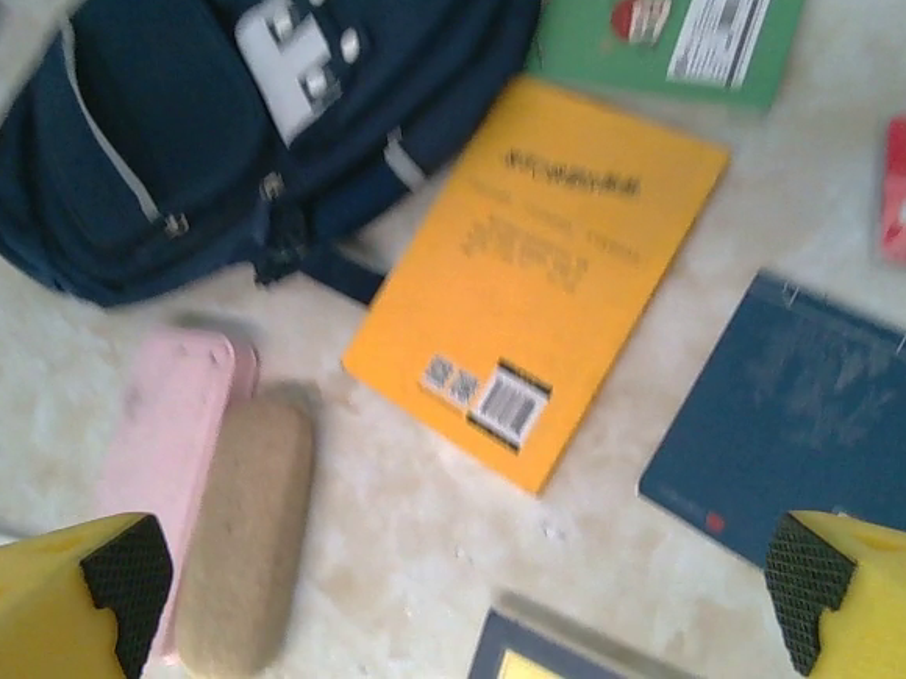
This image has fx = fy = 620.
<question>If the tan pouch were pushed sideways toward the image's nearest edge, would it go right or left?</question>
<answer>Left</answer>
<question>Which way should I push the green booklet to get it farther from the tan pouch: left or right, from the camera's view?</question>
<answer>Right</answer>
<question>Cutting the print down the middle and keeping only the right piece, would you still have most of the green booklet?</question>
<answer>Yes</answer>
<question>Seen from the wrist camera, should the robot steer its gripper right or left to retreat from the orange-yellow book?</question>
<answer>Left</answer>
